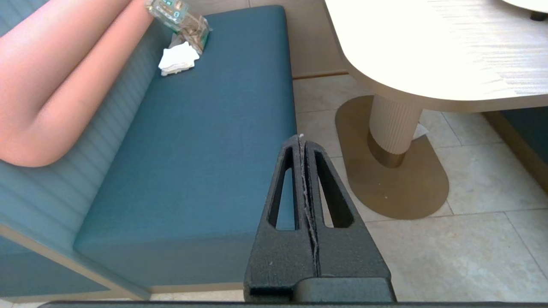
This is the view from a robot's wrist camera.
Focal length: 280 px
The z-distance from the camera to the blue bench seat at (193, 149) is 755 millimeters.
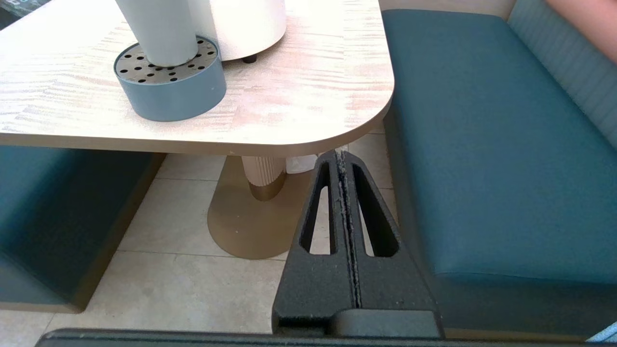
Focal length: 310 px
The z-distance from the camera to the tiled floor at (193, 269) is 1030 millimeters.
